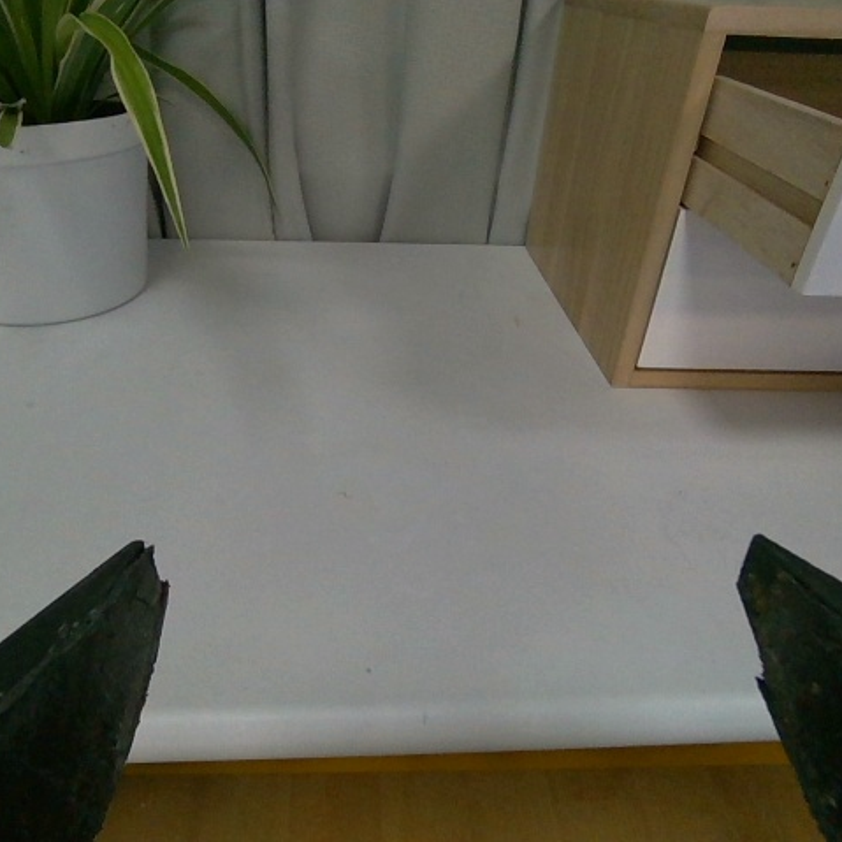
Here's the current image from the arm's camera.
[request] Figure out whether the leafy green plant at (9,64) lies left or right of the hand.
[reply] left
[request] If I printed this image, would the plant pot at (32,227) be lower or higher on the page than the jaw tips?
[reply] higher
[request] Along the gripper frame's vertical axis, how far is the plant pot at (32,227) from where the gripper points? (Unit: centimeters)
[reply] down 4.3 centimeters
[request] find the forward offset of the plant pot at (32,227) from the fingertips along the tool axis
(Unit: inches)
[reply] around 14.6 inches
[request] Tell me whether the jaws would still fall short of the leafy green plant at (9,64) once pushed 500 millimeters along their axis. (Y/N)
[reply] N
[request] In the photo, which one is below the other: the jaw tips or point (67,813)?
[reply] point (67,813)
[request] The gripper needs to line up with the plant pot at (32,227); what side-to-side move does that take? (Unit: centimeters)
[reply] left 22.8 centimeters
